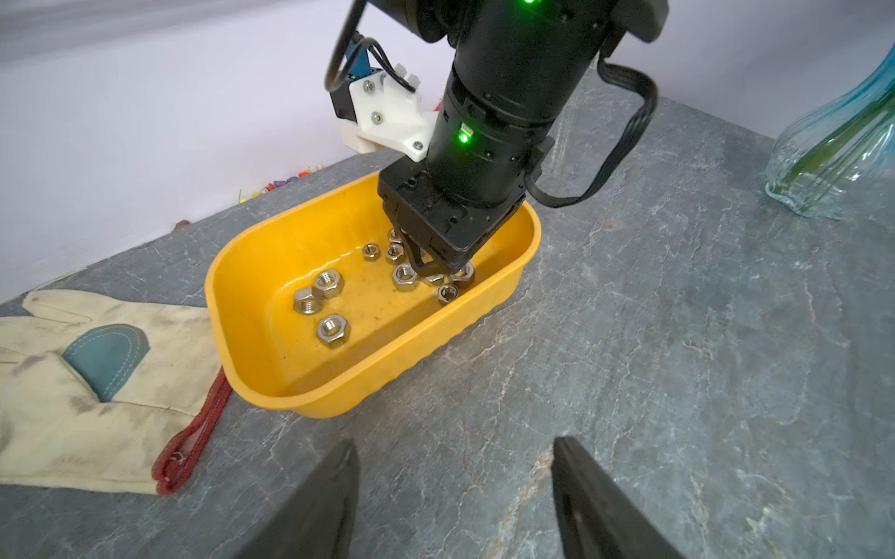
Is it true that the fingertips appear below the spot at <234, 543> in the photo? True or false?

false

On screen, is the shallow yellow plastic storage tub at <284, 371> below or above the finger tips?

above

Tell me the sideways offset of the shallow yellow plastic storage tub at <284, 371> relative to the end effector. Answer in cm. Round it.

14 centimeters left

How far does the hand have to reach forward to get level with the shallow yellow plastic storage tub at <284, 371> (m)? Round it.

roughly 0.13 meters

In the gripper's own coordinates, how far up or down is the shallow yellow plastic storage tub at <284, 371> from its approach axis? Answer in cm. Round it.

9 centimeters down

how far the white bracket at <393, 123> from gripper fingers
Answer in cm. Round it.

roughly 16 centimeters

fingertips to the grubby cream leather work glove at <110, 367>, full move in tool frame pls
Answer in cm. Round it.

28 centimeters left; 9 centimeters down; 13 centimeters forward

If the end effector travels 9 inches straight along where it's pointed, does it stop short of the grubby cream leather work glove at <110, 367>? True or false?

false

